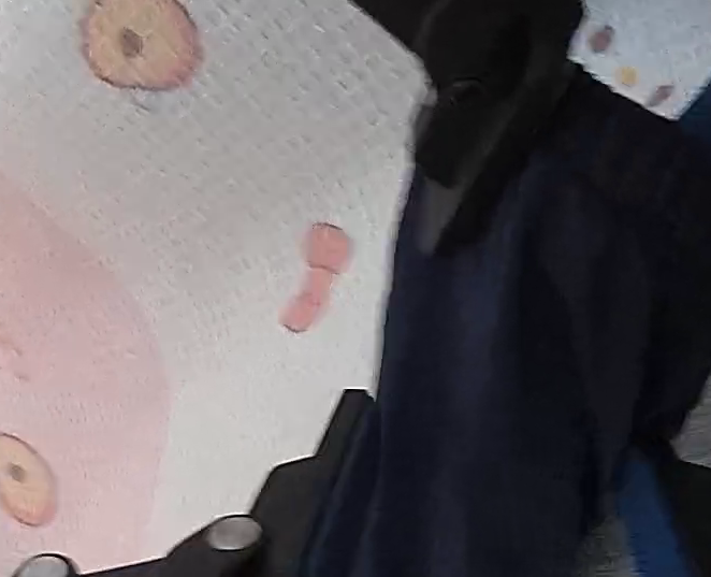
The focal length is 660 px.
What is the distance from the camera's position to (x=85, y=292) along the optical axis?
389 mm

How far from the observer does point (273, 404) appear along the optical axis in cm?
31.4

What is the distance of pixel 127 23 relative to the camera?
0.799 ft

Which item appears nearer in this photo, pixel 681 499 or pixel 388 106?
pixel 681 499

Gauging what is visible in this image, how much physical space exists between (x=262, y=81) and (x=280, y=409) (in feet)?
0.486

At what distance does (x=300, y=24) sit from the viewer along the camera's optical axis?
22.6 centimetres

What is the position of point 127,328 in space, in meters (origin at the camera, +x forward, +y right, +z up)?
(0.400, -0.144, -0.026)

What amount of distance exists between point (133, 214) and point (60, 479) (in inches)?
9.15

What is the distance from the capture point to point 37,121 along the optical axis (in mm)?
291

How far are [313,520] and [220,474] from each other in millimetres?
247

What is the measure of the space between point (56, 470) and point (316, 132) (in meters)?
0.335

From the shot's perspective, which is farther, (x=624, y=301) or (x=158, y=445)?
(x=158, y=445)

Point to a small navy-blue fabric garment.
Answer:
(556, 359)

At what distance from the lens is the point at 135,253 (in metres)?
0.347

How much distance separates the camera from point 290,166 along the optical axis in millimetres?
275

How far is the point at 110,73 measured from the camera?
264 mm

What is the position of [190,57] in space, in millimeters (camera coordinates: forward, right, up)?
(248, -68, 89)
